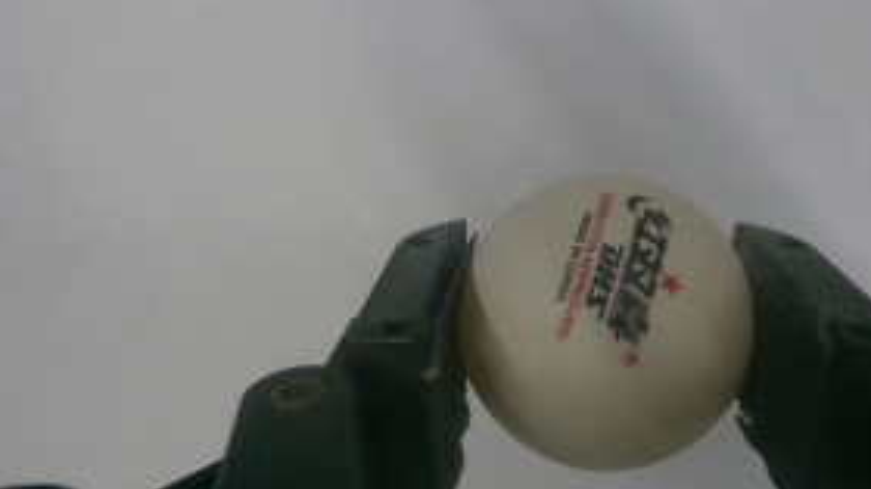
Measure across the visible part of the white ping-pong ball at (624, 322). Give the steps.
Real size ≈ 3.7 cm
Edge pixels: (465, 322), (751, 322)
Size in the image = 751 − 465 = 286 px
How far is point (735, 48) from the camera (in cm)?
23.4
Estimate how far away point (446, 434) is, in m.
0.082
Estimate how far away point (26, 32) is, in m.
0.214
